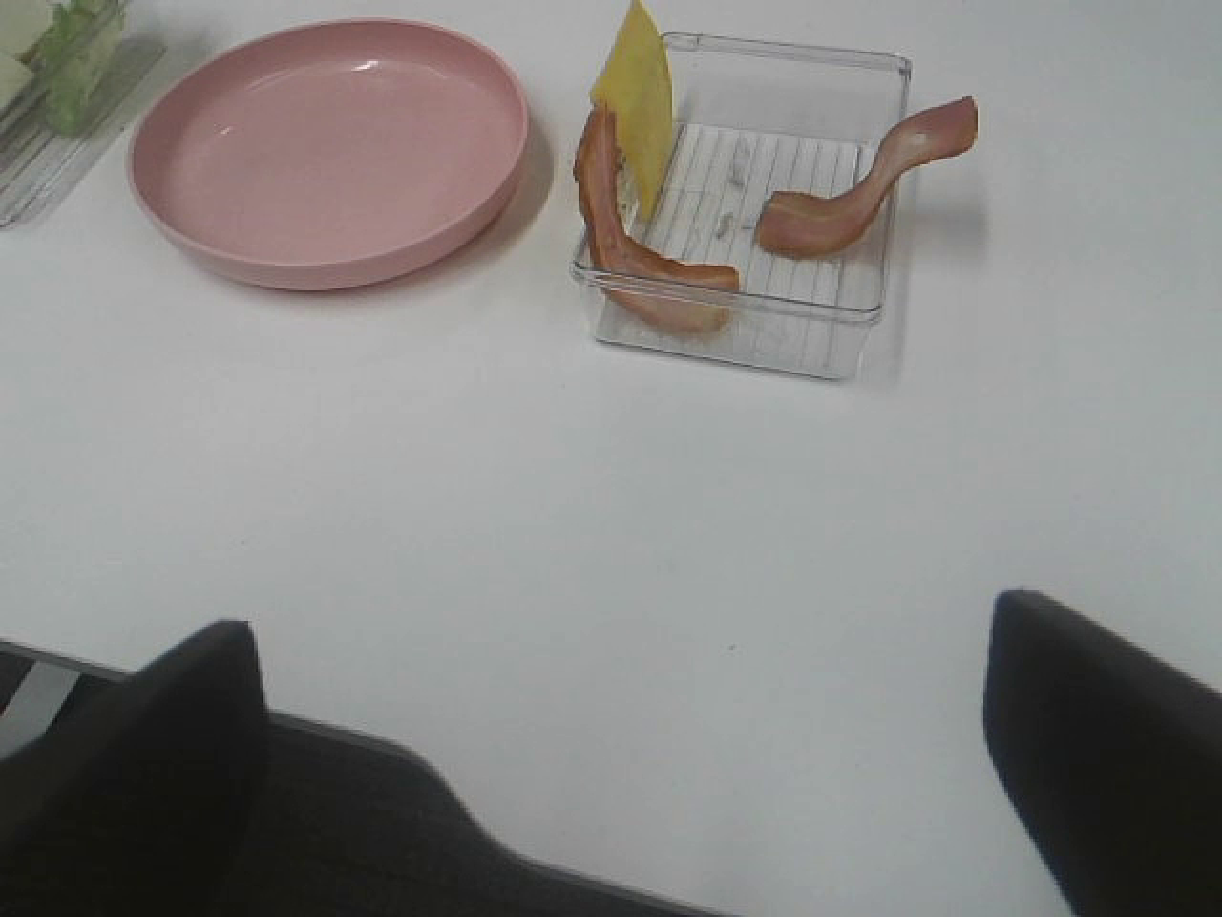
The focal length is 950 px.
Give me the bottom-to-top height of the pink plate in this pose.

about 28 millimeters

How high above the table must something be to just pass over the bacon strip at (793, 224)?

about 73 millimeters

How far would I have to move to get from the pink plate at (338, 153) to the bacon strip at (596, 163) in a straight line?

about 188 millimeters

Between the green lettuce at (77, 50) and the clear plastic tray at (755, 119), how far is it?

about 396 millimeters

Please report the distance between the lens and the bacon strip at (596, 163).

about 396 millimeters

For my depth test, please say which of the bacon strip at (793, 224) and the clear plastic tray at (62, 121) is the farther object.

the clear plastic tray

